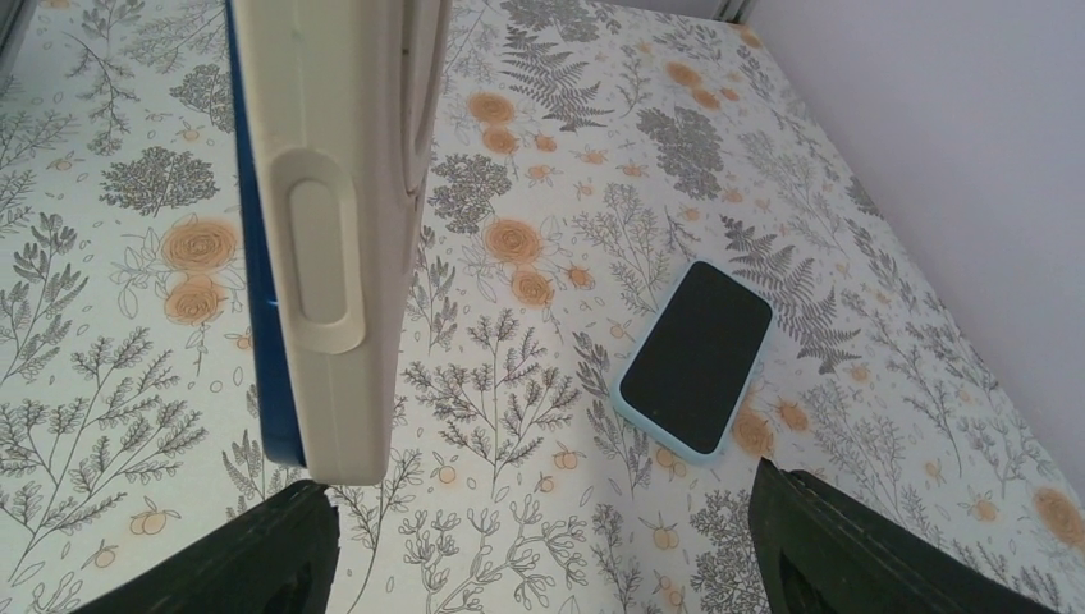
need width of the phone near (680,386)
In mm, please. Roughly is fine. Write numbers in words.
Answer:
seventy-three millimetres
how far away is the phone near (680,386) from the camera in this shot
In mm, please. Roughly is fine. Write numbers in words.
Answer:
three hundred forty-eight millimetres
